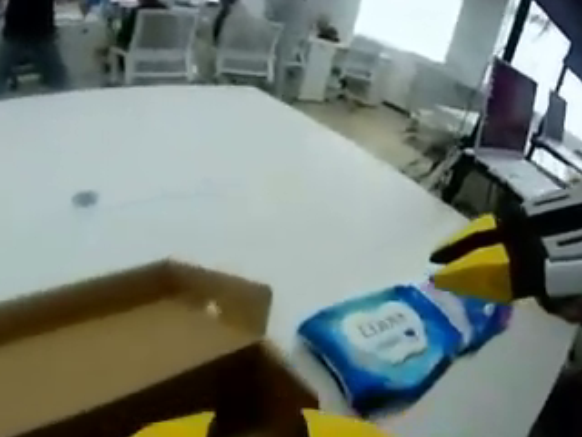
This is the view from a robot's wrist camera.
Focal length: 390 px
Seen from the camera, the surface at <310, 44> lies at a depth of 3871 millimeters.
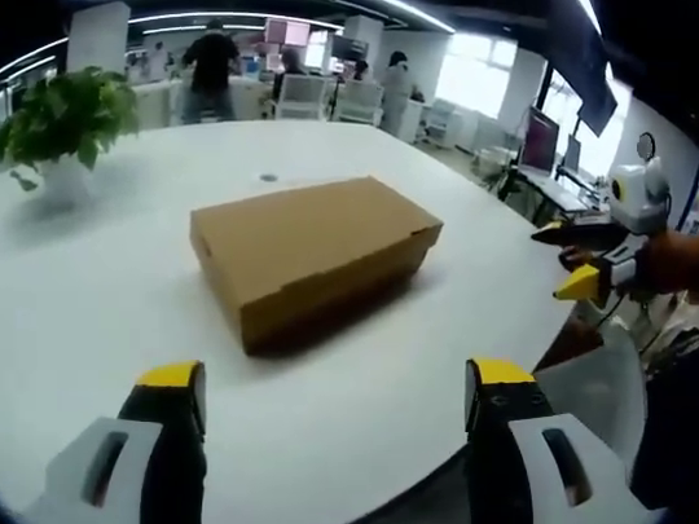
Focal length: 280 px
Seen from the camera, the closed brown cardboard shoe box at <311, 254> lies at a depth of 266 millimeters.
